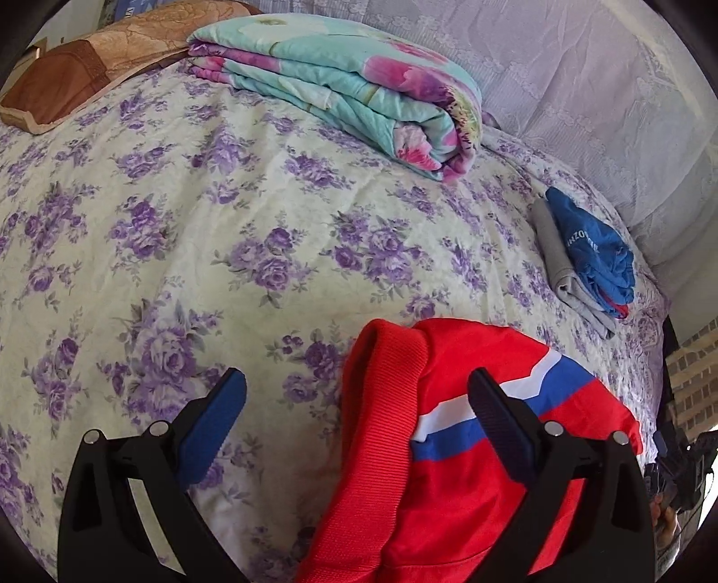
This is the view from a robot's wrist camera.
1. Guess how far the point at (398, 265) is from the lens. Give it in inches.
7.5 inches.
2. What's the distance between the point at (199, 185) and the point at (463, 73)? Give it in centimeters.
54.9 centimeters.
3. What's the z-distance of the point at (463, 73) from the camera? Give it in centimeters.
39.3 centimeters.
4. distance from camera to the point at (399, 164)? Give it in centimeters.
27.9 centimeters.
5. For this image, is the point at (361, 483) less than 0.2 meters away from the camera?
Yep.
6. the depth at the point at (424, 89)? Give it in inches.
9.0 inches.
